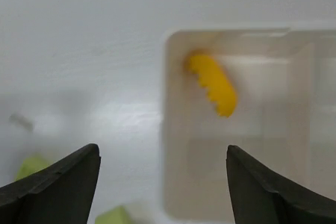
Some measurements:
Distance from the claw tips to the yellow brick located at <212, 83> is estimated at 125 millimetres.
